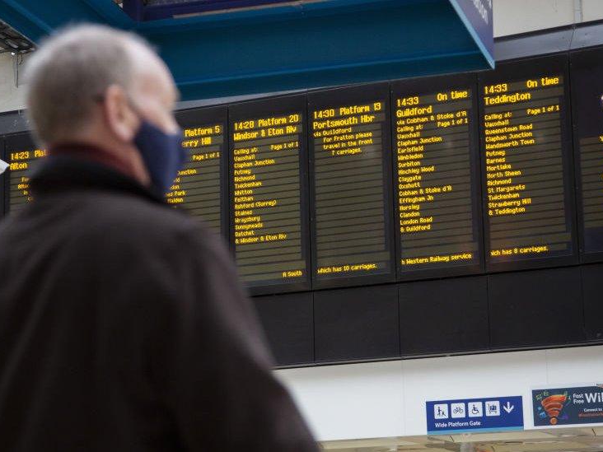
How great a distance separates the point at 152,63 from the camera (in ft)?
8.67

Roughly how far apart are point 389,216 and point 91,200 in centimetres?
1540

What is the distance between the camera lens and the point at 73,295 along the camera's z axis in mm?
2355

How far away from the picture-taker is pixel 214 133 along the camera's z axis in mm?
19317

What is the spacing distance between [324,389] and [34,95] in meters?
16.0

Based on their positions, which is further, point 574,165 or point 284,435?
point 574,165

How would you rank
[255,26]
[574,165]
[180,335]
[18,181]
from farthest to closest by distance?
[18,181] → [574,165] → [255,26] → [180,335]

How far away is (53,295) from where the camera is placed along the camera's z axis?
2.37 meters

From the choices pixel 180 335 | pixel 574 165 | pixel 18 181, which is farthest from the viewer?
pixel 18 181

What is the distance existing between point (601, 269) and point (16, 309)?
14.6m

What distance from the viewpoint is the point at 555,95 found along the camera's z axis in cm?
1736

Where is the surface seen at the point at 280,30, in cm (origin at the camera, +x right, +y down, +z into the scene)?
(-9, -81, 957)

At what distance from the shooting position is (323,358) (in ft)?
59.8

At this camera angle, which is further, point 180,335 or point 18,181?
point 18,181

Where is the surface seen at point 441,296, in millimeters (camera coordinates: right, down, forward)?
(1065, 540, 17682)

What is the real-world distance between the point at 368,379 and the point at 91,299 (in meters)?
16.0

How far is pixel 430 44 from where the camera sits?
9.41m

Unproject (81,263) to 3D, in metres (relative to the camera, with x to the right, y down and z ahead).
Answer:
(-0.22, 0.04, 2.35)

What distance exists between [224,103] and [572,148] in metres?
3.58

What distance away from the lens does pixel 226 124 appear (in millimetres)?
19254

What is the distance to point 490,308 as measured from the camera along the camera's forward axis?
687 inches

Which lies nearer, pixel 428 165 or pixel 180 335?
pixel 180 335

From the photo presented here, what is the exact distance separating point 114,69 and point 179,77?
732cm
